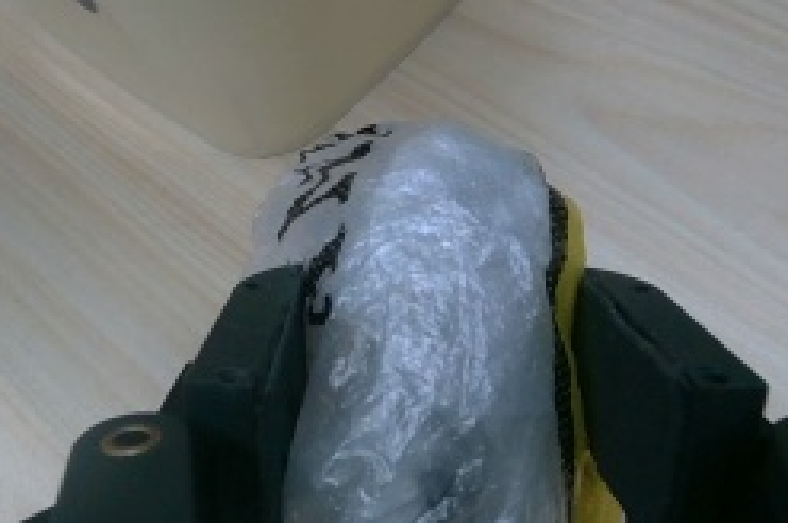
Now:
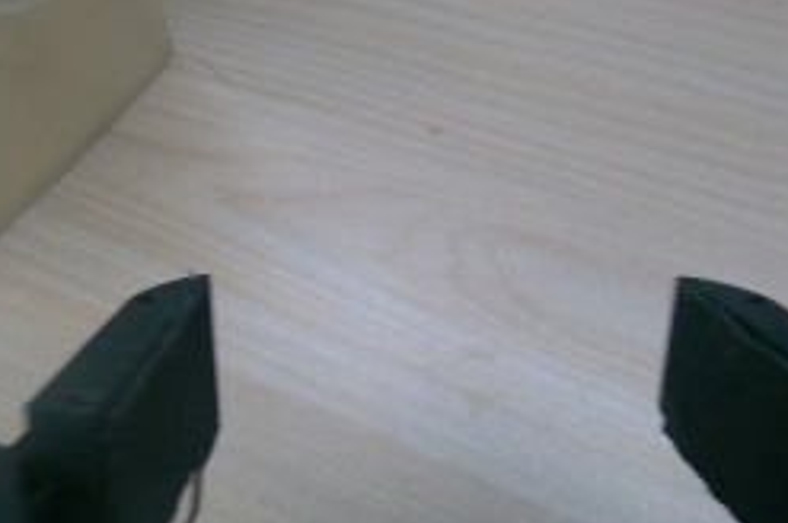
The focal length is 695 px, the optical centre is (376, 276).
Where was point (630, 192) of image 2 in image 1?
out of view
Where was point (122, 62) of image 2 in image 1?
out of view
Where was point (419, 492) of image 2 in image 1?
out of view
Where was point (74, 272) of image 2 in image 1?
hidden
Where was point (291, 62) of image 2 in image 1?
out of view
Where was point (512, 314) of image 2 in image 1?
out of view
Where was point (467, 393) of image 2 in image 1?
out of view
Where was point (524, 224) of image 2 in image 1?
out of view
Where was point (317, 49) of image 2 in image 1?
out of view
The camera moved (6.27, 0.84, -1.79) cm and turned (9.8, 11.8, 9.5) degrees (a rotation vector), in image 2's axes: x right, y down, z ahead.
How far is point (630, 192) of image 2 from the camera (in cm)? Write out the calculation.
In image 1: out of view, so can't triangulate
Depth: about 22.9 cm
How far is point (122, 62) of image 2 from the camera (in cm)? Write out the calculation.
In image 1: out of view, so can't triangulate
Depth: about 24.5 cm
